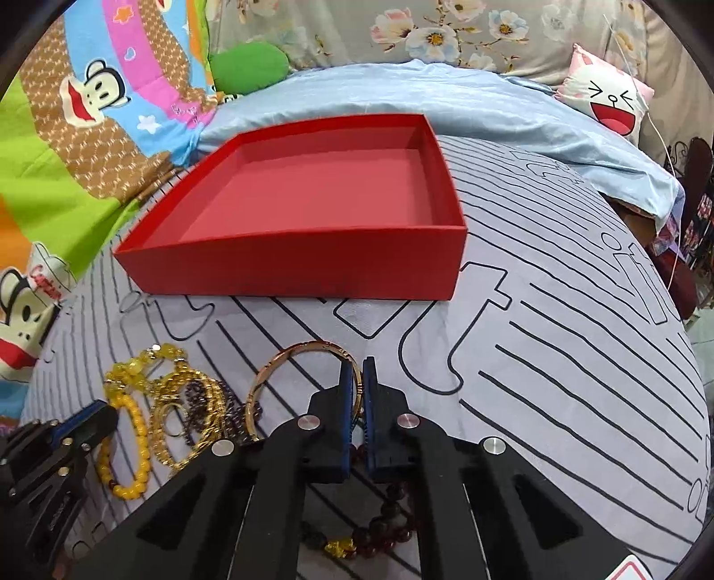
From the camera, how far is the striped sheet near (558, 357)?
Roughly 11.9 centimeters.
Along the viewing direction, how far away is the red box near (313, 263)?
Roughly 13.7 centimeters.
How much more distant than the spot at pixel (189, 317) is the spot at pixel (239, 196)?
Roughly 9.8 centimeters.
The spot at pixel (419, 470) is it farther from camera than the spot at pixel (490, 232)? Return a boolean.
False
